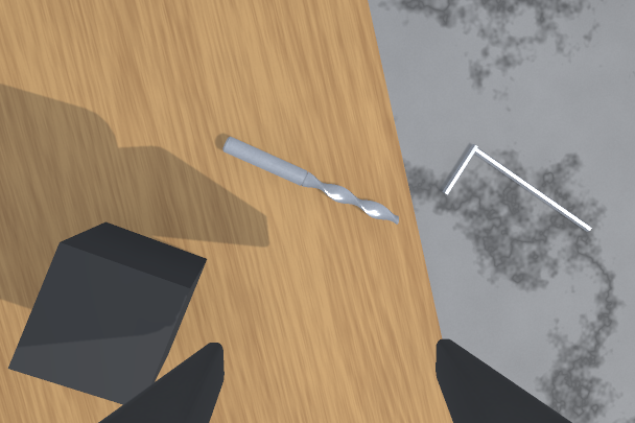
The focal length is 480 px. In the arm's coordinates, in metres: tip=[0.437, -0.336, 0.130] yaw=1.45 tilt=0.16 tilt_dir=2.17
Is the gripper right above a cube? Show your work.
Cube: pixel (108, 312)
Going straight down, the gripper lands at: (309, 287)
Offset right in the image ≈ -0.066 m
Offset up in the image ≈ 0.007 m, ignoring height (the point only appears below the landing spot because of the viewpoint)
Image right, in the arm's axes = (cos(yaw), sin(yaw)) = (cos(1.45), sin(1.45)) = (0.121, 0.993)
Image up, in the arm's axes = (-sin(yaw), cos(yaw)) = (-0.993, 0.121)
Move = offset right × image right + offset up × image up = -0.066 × (0.121, 0.993) + 0.007 × (-0.993, 0.121) = (-0.015, -0.065) m
Goal = tip + move = (0.437, -0.336) + (-0.015, -0.065) = (0.422, -0.401) m
Length of the move = √((-0.015)² + (-0.065)²) = 0.067 m
Lined up (within 0.02 m)? 0.067 ≥ 0.02, so no
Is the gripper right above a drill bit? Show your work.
Drill bit: pixel (304, 178)
Going straight down, the gripper lands at: (309, 287)
Offset right in the image ≈ -0.003 m
Offset up in the image ≈ 0.046 m
Image right, in the arm's axes = (cos(yaw), sin(yaw)) = (cos(1.45), sin(1.45)) = (0.121, 0.993)
Image up, in the arm's axes = (-sin(yaw), cos(yaw)) = (-0.993, 0.121)
Move = offset right × image right + offset up × image up = -0.003 × (0.121, 0.993) + 0.046 × (-0.993, 0.121) = (-0.046, 0.003) m
Goal = tip + move = (0.437, -0.336) + (-0.046, 0.003) = (0.391, -0.333) m
Length of the move = √((-0.046)² + 0.003²) = 0.046 m
Lined up (within 0.02 m)? 0.046 ≥ 0.02, so no
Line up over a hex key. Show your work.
Hex key: pixel (515, 179)
Going straight down, the gripper lands at: (309, 287)
Offset right in the image ≈ 0.089 m
Offset up in the image ≈ 0.044 m
Image right, in the arm's axes = (cos(yaw), sin(yaw)) = (cos(1.45), sin(1.45)) = (0.121, 0.993)
Image up, in the arm's axes = (-sin(yaw), cos(yaw)) = (-0.993, 0.121)
Move = offset right × image right + offset up × image up = 0.089 × (0.121, 0.993) + 0.044 × (-0.993, 0.121) = (-0.033, 0.094) m
Goal = tip + move = (0.437, -0.336) + (-0.033, 0.094) = (0.404, -0.242) m
Length of the move = √((-0.033)² + 0.094²) = 0.100 m
Lined up to begin with (within 0.02 m)? 0.100 ≥ 0.02, so no
